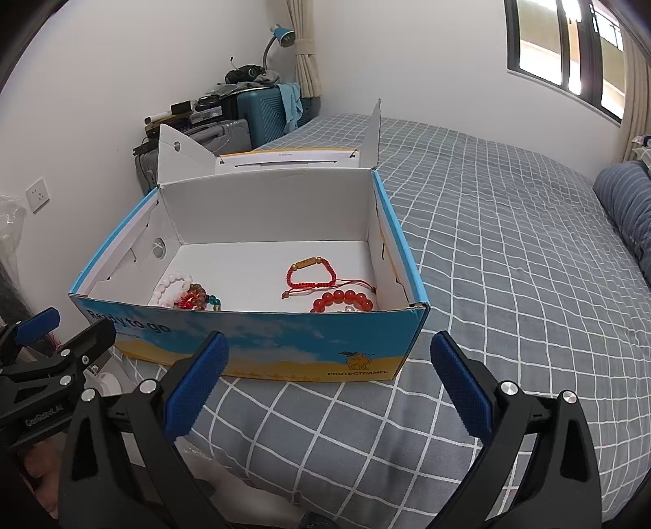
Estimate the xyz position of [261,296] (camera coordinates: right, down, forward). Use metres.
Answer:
(-0.090, 0.040, 0.308)

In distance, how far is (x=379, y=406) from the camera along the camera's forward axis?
20.1 cm

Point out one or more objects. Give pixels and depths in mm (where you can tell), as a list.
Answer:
- pale pink bead bracelet [173, 285]
- striped blue pillow [627, 204]
- bed [509, 265]: 344 mm
- gold tube [306, 263]: 347 mm
- red bead bracelet [345, 298]

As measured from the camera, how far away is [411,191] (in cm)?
56.7

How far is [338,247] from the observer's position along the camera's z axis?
1.245 ft

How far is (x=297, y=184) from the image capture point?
0.329 m

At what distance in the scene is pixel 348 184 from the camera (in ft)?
1.081

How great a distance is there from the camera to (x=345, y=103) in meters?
1.154

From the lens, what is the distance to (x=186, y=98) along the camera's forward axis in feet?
2.560

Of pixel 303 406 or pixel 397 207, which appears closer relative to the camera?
pixel 303 406

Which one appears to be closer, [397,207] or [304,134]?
[397,207]

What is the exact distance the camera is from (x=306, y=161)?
0.536 meters

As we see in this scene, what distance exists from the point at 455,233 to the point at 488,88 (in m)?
0.974

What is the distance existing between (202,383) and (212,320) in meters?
0.081

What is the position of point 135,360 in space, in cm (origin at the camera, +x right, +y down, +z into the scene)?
(-25.8, 12.5, 23.6)

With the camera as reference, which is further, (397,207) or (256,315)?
(397,207)

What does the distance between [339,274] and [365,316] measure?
0.612ft

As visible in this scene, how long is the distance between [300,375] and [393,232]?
6.08 inches
